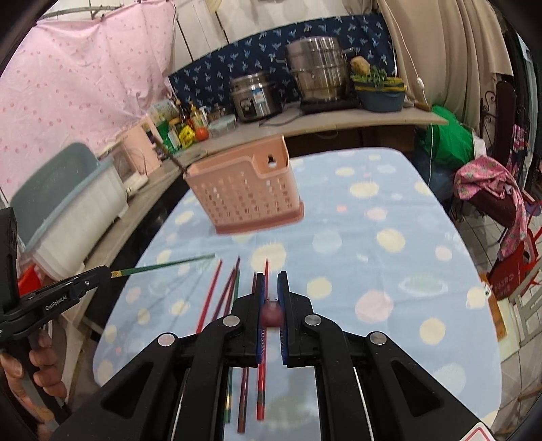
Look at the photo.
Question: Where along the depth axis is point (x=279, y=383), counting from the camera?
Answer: 7.6 in.

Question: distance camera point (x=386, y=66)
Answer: 30.3 in.

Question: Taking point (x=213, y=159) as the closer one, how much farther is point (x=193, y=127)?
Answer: 28.7 in.

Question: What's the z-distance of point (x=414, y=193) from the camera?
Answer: 13.6 in.

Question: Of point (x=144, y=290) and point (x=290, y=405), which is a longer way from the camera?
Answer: Point (x=144, y=290).

